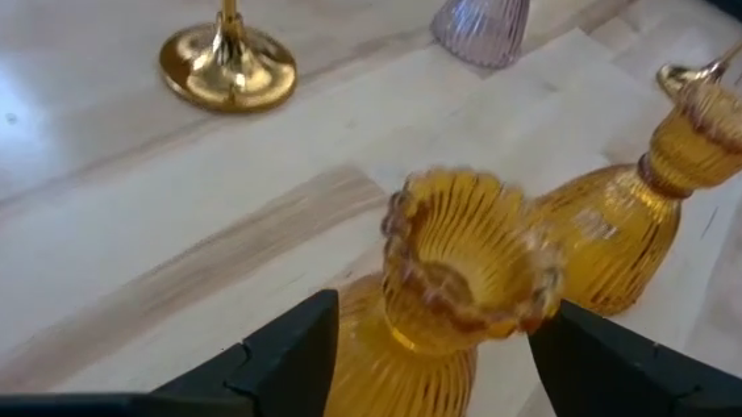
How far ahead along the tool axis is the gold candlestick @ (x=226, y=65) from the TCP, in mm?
130 millimetres
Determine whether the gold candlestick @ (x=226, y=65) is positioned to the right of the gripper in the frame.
No
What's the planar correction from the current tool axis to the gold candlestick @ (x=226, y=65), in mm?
Left: 95 millimetres, then up: 62 millimetres
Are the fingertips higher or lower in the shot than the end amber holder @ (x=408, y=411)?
Higher
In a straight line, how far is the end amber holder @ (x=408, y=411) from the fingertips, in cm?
2.7 centimetres
